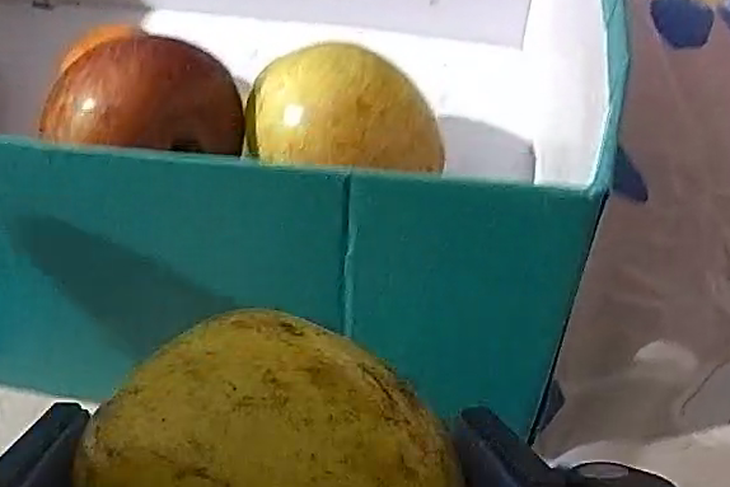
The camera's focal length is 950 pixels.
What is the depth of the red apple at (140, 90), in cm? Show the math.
Physical span ~ 6.0 cm
Endpoints: (54, 84), (240, 98)
Apparent span = sqrt((240 - 54)**2 + (98 - 84)**2) = 187 px
Distance = focal length * physical span / apparent span = 950 * 6.0 / 187 = 30.5 cm
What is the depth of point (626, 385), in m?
0.274
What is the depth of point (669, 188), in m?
0.333
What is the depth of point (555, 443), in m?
0.262
